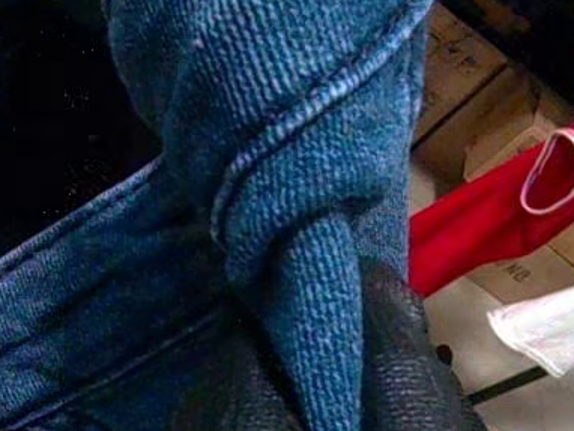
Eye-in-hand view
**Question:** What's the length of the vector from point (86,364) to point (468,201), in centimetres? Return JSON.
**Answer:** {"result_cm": 79.9}

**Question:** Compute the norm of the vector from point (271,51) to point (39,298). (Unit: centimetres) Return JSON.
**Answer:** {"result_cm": 7.0}

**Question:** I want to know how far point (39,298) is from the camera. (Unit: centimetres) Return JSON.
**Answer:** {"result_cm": 11.0}

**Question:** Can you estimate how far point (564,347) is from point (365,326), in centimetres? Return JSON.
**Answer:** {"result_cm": 84.3}

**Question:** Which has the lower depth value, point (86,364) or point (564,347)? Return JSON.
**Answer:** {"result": "point (86,364)"}

